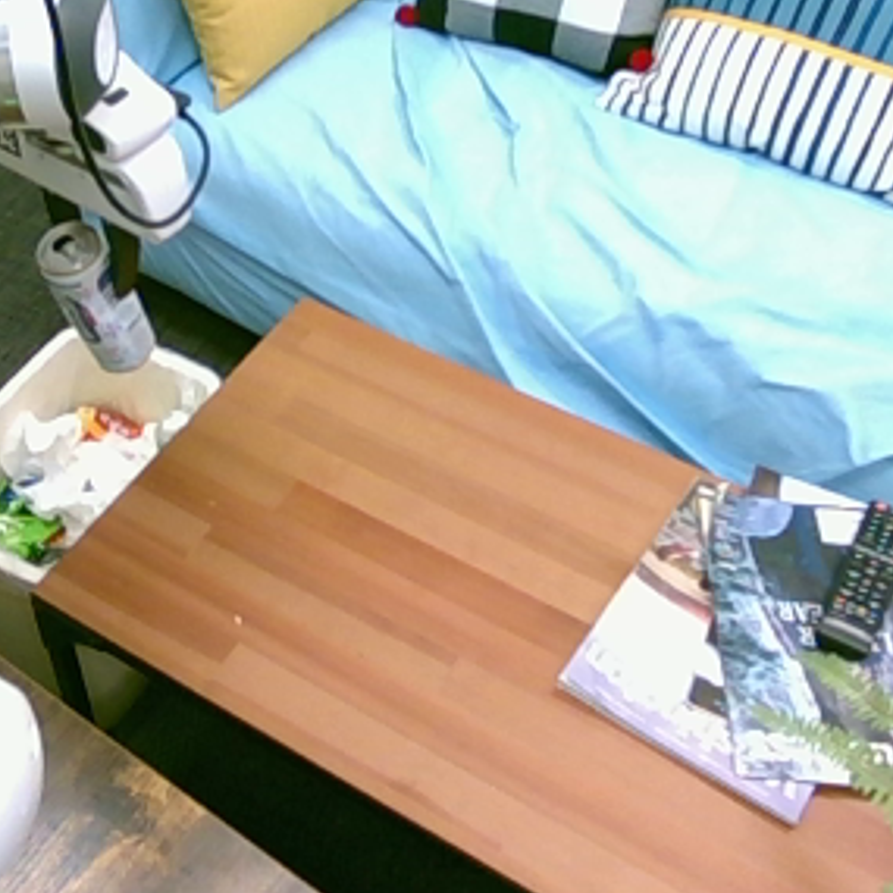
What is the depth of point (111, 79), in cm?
79.5
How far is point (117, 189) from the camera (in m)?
0.910
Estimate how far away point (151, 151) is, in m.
0.877
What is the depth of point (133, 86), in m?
0.877
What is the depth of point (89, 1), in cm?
76.0
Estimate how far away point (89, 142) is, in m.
0.867
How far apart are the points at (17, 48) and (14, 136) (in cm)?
23.4
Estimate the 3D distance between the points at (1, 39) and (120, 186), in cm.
18.3
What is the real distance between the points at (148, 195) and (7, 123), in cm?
13.4
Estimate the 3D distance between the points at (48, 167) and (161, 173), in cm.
12.4
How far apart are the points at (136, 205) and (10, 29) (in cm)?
19.3
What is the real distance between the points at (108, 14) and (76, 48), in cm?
5.1
